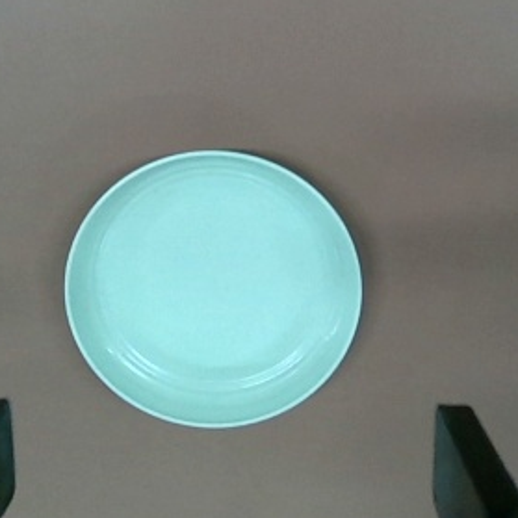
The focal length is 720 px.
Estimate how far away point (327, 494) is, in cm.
54.4
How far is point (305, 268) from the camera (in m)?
0.498
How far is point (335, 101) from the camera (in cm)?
47.8
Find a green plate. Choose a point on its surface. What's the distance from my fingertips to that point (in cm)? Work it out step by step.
Where the fingertips would meet: pixel (230, 420), depth ≈ 16.4 cm
Green plate: pixel (216, 288), depth ≈ 50.2 cm
Forward = object depth - fingertip depth = 50.2 - 16.4 = 33.8 cm
Right of the fingertips ≈ -3.2 cm
Down from the fingertips ≈ 3.1 cm
Total distance = sqrt(forward^2 + right^2 + down^2) = sqrt(33.8^2 + (-3.2)^2 + 3.1^2) = 34.1 cm
